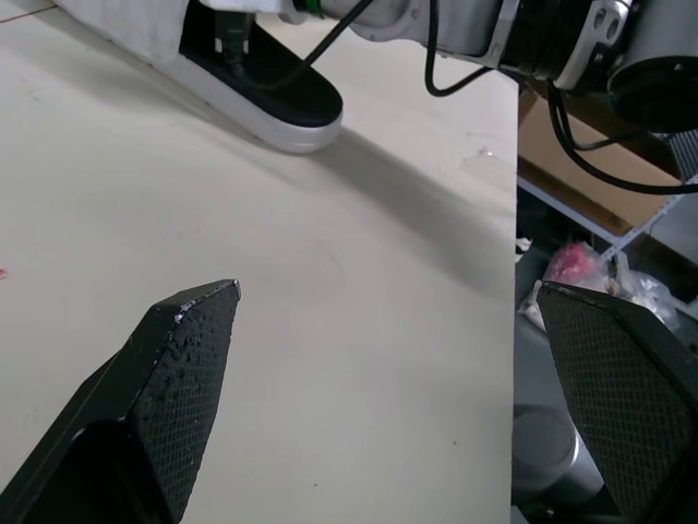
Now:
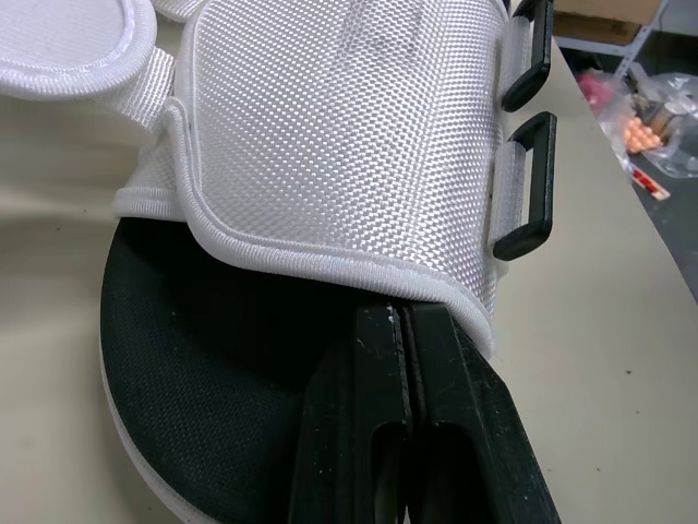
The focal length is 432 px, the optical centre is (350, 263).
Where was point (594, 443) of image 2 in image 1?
[424, 471]
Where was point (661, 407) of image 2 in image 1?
[470, 470]
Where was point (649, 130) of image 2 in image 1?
hidden
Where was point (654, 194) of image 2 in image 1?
hidden
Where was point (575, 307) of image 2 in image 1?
[449, 398]
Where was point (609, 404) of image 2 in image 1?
[442, 456]
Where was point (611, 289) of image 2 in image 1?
[475, 398]
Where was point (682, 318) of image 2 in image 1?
[508, 430]
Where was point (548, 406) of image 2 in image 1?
[408, 442]
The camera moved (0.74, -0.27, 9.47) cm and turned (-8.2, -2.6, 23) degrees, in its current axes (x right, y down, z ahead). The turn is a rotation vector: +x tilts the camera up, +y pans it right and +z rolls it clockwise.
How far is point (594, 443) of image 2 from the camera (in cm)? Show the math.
In image 1: (424, 471)
Lens distortion: small
Without the rotation = (424, 471) rotated by (8.2, 2.6, -23) degrees = (501, 356)
Disparity in x = 501 - 594 = -93 px
Pixels from centre = 501 - 350 = 151 px
Depth = (focal length × move right - pixels from centre × move ahead) / disparity = (432 × 0.74 - 151 × 9.47) / (-93) = (319.68 - 1429.97) / (-93) = -1110.29 / (-93) = 11.9 cm
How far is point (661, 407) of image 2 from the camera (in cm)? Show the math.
In image 1: (470, 470)
Lens distortion: small
Without the rotation = (470, 470) rotated by (8.2, 2.6, -23) degrees = (542, 339)
Disparity in x = 542 - 661 = -119 px
Pixels from centre = 542 - 350 = 192 px
Depth = (focal length × move right - pixels from centre × move ahead) / disparity = (432 × 0.74 - 192 × 9.47) / (-119) = (319.68 - 1818.24) / (-119) = -1498.56 / (-119) = 12.6 cm
